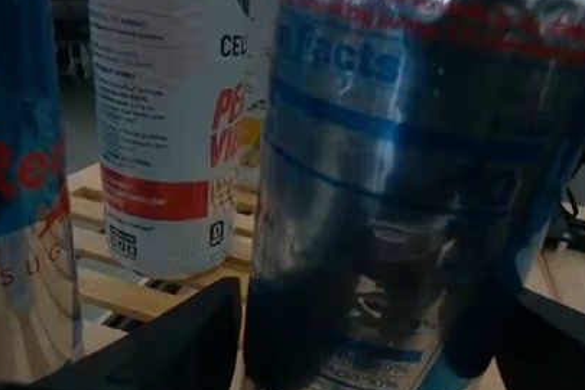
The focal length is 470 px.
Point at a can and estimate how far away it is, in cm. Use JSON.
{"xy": [166, 5], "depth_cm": 14.8}
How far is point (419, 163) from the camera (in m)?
0.063
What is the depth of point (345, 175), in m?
0.067
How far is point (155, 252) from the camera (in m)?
0.187
